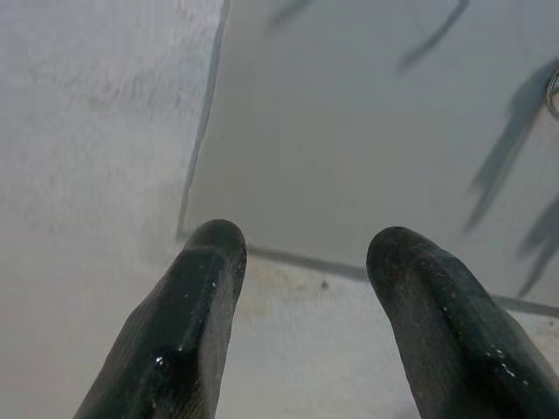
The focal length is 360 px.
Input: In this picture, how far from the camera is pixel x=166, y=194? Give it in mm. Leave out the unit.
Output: 198
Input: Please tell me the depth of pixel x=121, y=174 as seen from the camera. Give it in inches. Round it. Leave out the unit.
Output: 8
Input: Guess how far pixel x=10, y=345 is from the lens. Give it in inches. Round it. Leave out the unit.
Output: 9
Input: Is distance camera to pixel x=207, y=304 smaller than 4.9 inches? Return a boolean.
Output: True
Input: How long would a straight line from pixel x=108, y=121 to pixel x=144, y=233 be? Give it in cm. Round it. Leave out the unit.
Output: 6
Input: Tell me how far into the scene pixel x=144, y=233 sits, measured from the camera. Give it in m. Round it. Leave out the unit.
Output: 0.21
